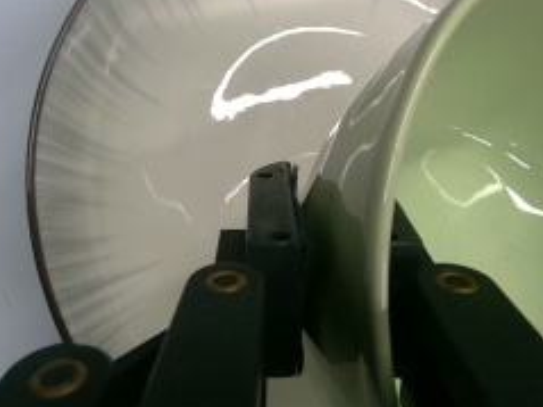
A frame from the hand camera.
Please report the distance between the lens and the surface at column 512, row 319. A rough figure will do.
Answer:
7 cm
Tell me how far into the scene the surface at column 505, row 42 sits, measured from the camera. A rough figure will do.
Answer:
14 cm
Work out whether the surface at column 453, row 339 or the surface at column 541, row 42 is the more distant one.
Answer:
the surface at column 541, row 42
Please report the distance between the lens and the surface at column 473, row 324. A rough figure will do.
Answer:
7 cm
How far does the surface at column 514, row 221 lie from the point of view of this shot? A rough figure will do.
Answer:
19 cm
